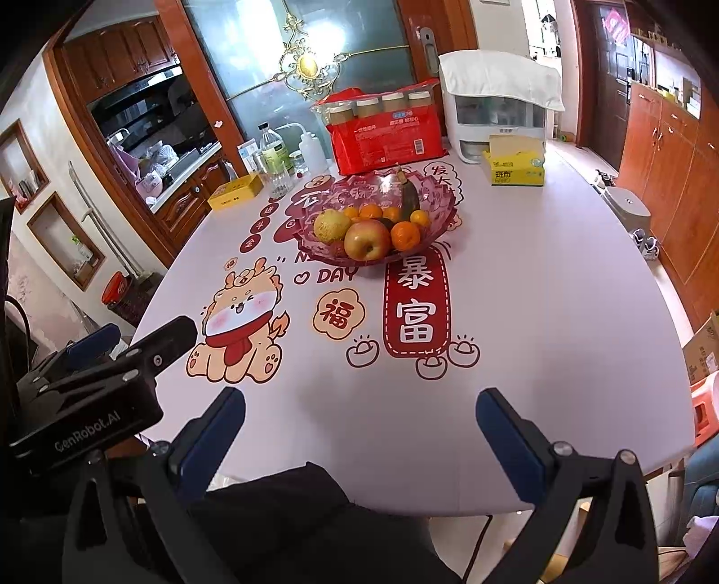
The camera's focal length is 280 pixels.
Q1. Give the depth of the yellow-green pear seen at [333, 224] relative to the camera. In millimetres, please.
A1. 410

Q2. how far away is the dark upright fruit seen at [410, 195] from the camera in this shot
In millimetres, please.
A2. 442

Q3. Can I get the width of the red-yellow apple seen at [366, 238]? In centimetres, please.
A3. 6.5

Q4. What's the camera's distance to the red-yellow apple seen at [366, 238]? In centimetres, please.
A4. 36.8

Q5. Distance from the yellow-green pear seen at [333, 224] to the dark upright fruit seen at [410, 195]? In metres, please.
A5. 0.148

